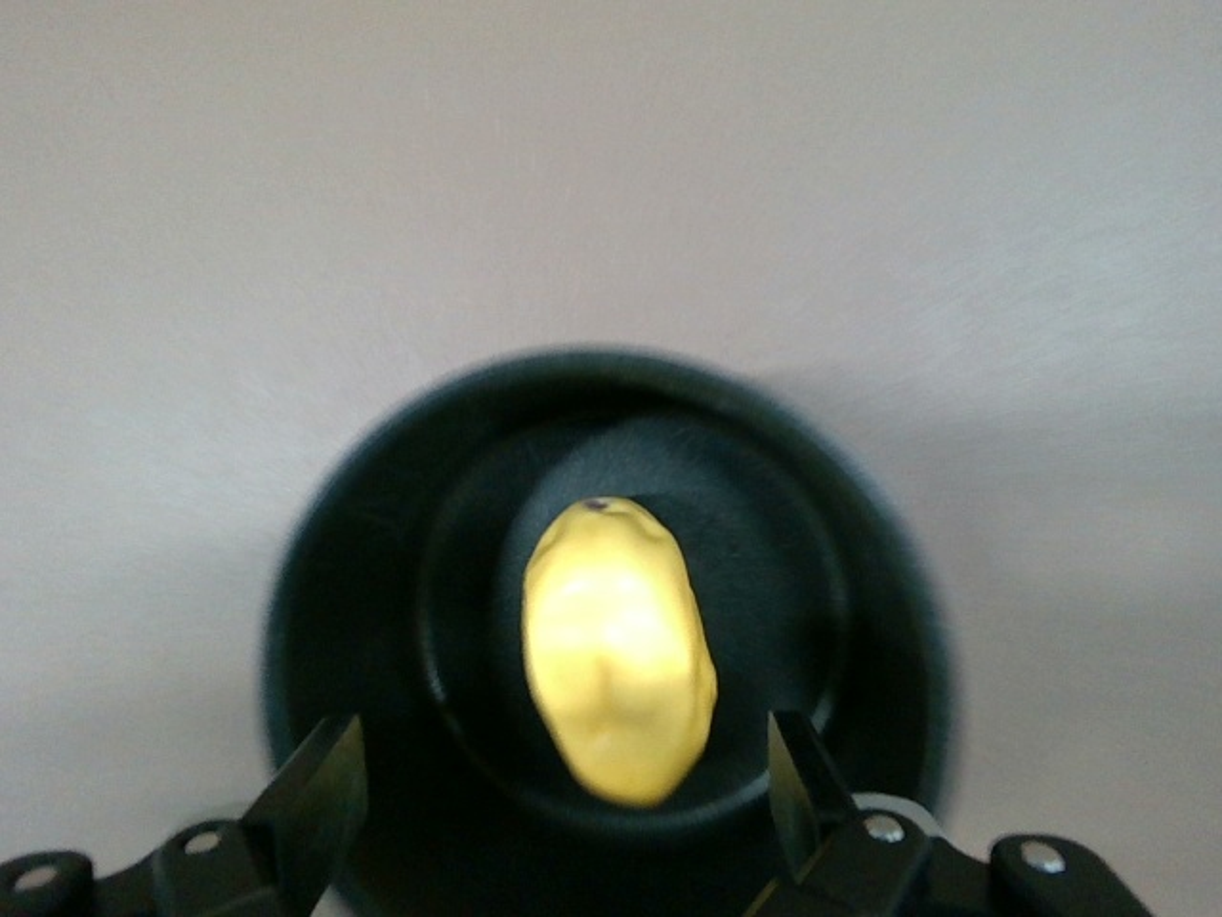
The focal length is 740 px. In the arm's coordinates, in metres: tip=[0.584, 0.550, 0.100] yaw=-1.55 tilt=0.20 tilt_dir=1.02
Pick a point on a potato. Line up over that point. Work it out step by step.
Potato: at (615, 650)
Going straight down, the gripper lands at: (595, 684)
Error right in the picture ≈ 0.005 m
Error up in the picture ≈ 0.010 m
Picture right, in the arm's axes = (cos(yaw), sin(yaw)) = (cos(-1.55), sin(-1.55)) = (0.021, -1.000)
Picture up, in the arm's axes = (-sin(yaw), cos(yaw)) = (1.000, 0.021)
Move = error right * picture right + error up * picture up = 0.005 * (0.021, -1.000) + 0.010 * (1.000, 0.021) = (0.010, -0.005) m
New position = tip + move = (0.584, 0.550) + (0.010, -0.005) = (0.594, 0.545) m
Distance to move = sqrt(0.010^2 + (-0.005)^2) = 0.011 m
Lined up before moving (within 0.02 m)? 0.011 < 0.02, so yes
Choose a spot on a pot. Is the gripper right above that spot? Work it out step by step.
Pot: at (344, 574)
Going straight down, the gripper lands at: (595, 684)
Error right in the picture ≈ -0.071 m
Error up in the picture ≈ 0.029 m
Picture right, in the arm's axes = (cos(yaw), sin(yaw)) = (cos(-1.55), sin(-1.55)) = (0.021, -1.000)
Picture up, in the arm's axes = (-sin(yaw), cos(yaw)) = (1.000, 0.021)
Move = error right * picture right + error up * picture up = -0.071 * (0.021, -1.000) + 0.029 * (1.000, 0.021) = (0.028, 0.072) m
New position = tip + move = (0.584, 0.550) + (0.028, 0.072) = (0.612, 0.622) m
Distance to move = sqrt(0.028^2 + 0.072^2) = 0.077 m
Lined up (within 0.02 m)? 0.077 >= 0.02, so no
